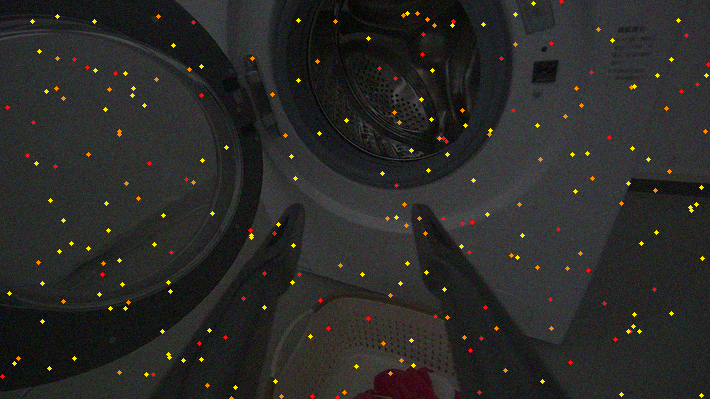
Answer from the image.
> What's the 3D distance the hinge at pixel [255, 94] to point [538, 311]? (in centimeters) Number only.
60.5
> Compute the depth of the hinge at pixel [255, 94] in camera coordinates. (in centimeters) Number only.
46.7
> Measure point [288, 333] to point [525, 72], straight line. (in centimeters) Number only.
47.7
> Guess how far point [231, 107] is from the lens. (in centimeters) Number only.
42.4
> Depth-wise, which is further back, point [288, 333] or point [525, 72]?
point [288, 333]
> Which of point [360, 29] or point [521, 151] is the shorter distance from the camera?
point [521, 151]
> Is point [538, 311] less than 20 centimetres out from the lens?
No.
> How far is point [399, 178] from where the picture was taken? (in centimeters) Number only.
45.1
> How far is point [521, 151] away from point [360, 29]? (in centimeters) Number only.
56.6
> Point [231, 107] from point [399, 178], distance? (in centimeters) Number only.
28.7
